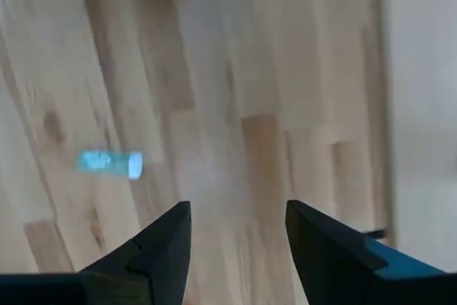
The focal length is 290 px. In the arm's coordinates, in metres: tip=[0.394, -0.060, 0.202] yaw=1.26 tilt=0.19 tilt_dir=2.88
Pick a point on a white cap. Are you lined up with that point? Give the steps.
White cap: pixel (135, 158)
Going straight down, the gripper lands at: (228, 146)
Gap right in the picture ≈ -0.100 m
Gap up in the picture ≈ -0.013 m
Picture right, in the arm's axes = (cos(yaw), sin(yaw)) = (cos(1.26), sin(1.26)) = (0.306, 0.952)
Picture up, in the arm's axes = (-sin(yaw), cos(yaw)) = (-0.952, 0.306)
Move = gap right · picture right + gap up · picture up = -0.100 · (0.306, 0.952) + (-0.013) · (-0.952, 0.306) = (-0.018, -0.099) m
New position = tip + move = (0.394, -0.060) + (-0.018, -0.099) = (0.376, -0.159) m
Distance to move = √((-0.018)² + (-0.099)²) = 0.101 m
Lined up (within 0.02 m)? 0.101 ≥ 0.02, so no
